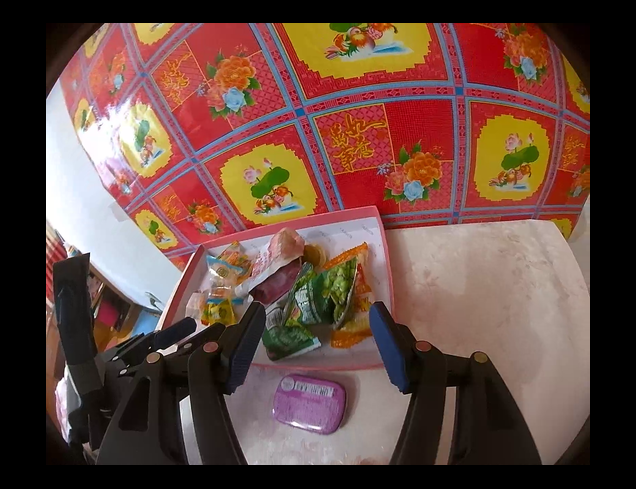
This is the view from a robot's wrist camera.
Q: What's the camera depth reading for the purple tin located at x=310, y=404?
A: 12.7 cm.
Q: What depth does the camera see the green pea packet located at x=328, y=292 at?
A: 15.5 cm.
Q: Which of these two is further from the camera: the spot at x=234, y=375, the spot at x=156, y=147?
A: The spot at x=156, y=147.
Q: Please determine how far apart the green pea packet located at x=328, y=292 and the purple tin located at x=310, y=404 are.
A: 9.1 cm.
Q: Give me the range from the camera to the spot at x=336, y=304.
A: 14.5 cm.
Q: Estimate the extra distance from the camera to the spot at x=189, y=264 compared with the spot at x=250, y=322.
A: 19.0 cm.
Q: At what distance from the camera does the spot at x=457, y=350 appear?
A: 13.0 cm.
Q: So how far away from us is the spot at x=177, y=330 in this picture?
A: 16.9 cm.
